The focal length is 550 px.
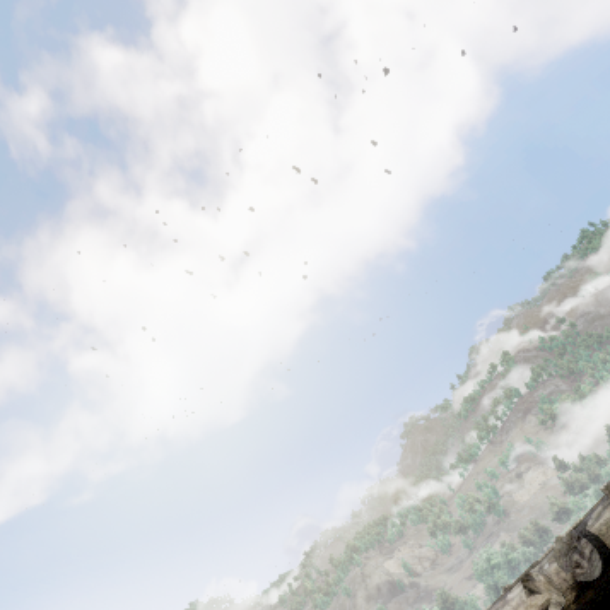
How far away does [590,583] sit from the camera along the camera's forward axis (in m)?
4.34

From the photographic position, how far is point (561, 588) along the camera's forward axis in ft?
14.5

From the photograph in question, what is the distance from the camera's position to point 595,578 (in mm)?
4100

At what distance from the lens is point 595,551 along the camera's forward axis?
13.5 ft

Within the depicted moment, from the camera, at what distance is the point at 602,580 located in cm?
432

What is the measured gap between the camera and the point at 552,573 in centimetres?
448
